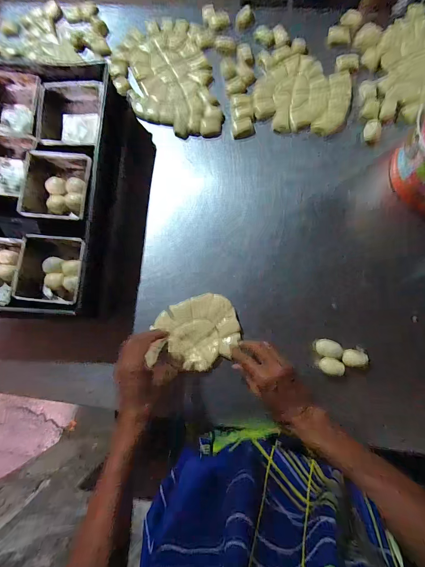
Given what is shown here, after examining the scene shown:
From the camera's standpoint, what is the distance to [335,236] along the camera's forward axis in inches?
21.39

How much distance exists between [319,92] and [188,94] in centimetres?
26.6

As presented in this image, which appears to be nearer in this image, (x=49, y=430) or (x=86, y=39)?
(x=86, y=39)

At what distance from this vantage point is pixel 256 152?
58.4 centimetres

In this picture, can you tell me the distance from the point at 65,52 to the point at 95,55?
6.3 centimetres

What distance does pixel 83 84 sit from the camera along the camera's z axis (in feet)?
1.756

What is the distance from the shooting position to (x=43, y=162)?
0.515 m

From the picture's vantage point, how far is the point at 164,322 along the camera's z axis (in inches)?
20.57

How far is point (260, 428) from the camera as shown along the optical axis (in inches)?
18.73

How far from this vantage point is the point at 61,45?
0.638 meters

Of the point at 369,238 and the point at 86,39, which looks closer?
the point at 369,238

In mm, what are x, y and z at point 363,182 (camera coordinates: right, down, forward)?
(291, -193, 549)

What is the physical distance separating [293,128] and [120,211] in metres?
0.382

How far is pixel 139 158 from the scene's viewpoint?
56.0cm

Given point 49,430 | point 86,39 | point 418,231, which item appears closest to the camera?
point 418,231

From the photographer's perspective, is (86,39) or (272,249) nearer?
(272,249)

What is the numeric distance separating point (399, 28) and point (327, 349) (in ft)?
2.174

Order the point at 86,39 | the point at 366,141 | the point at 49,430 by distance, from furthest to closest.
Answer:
the point at 49,430 > the point at 86,39 > the point at 366,141

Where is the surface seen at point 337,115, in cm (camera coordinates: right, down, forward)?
(24.9, -33.2, 57.0)

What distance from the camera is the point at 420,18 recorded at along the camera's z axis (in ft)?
1.939

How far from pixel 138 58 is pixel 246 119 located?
11.18 inches

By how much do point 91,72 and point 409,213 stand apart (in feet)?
2.092

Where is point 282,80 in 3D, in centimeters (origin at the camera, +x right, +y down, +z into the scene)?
(14.3, -41.5, 58.9)
